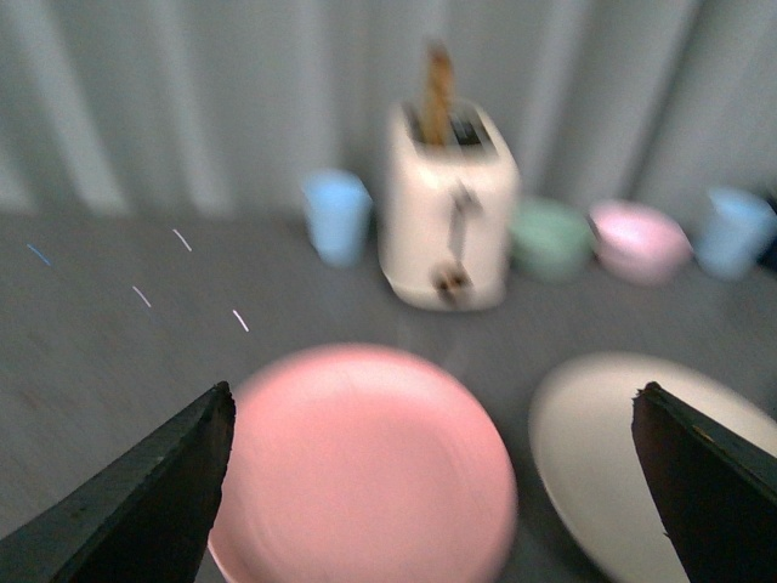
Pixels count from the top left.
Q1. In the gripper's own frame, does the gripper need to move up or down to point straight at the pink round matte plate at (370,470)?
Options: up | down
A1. down

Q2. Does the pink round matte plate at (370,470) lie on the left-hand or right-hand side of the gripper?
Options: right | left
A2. left

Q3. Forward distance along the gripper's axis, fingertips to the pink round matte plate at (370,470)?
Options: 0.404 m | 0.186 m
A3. 0.186 m

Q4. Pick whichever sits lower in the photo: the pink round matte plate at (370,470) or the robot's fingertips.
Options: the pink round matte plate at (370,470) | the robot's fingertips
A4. the pink round matte plate at (370,470)

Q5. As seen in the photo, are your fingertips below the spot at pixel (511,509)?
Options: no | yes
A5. no

